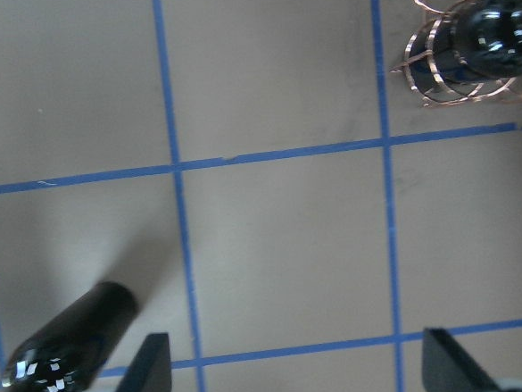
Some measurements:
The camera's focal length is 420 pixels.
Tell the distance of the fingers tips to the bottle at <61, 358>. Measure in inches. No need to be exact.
10 inches
